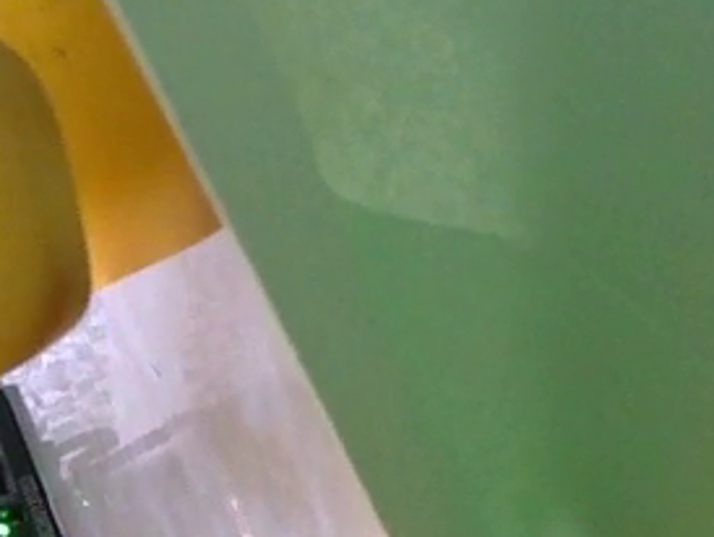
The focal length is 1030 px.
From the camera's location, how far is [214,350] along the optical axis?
0.188m

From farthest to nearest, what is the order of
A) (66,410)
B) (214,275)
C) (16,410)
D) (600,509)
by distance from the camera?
(16,410)
(66,410)
(214,275)
(600,509)

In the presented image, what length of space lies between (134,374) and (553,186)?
0.198 metres

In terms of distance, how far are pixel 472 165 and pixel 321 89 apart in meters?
0.011

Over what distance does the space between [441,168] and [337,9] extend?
0.041 ft

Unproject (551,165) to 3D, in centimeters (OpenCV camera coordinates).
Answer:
(1.3, -0.7, 6.8)

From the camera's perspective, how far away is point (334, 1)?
6.5 centimetres

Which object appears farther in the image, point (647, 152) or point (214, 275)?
point (214, 275)

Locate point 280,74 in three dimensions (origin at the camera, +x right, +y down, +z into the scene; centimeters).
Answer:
(-0.5, -1.2, 6.5)

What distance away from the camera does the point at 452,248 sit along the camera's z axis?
72 millimetres

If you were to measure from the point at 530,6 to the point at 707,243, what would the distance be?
1.9 centimetres

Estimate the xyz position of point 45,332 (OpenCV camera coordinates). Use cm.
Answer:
(-1.5, 0.3, 5.4)

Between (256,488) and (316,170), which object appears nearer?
(316,170)

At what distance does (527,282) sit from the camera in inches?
2.87

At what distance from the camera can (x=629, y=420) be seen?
74mm

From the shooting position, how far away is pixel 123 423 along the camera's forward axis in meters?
0.275

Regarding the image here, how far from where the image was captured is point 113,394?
11.08 inches

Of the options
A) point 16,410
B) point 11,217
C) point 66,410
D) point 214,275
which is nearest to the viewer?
point 11,217

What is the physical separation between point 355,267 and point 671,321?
0.87 inches

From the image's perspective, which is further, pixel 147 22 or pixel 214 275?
pixel 214 275

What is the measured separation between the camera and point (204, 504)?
21.6 cm

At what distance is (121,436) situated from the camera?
282 millimetres
